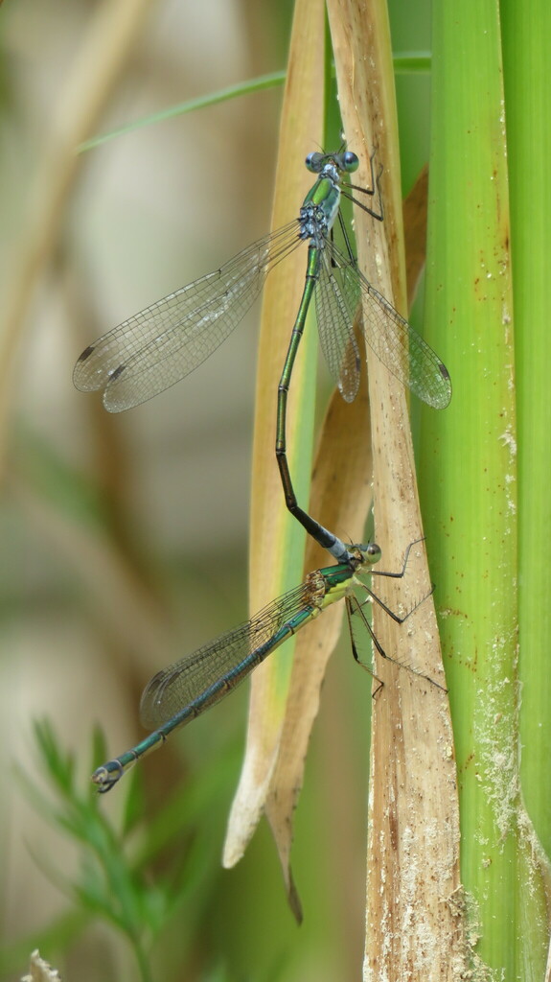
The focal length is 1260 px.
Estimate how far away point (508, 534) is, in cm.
8.1
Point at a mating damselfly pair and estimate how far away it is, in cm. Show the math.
Location: (196, 337)
Opposite edges: (108, 788), (319, 155)
Apparent size = sqrt((319 - 108)**2 + (788 - 155)**2) = 667 px
Physical size ~ 5.9 cm
Distance from the camera = focal length * physical size / apparent size = 1260 * 5.9 / 667 = 11.1 cm
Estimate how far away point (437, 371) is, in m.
0.083
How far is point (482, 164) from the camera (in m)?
0.081
